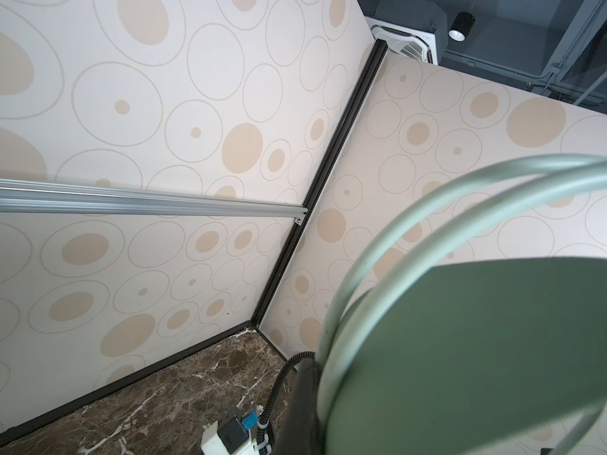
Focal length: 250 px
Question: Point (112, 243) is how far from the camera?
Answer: ~464 mm.

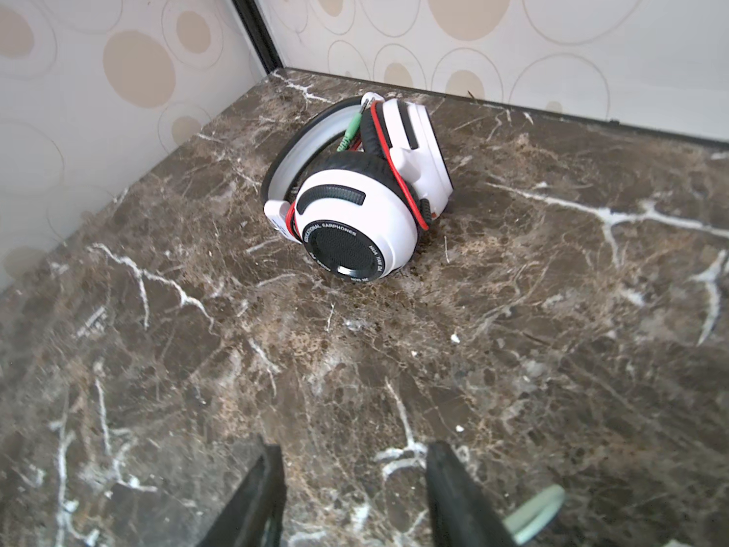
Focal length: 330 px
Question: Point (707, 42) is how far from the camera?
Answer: ~260 mm.

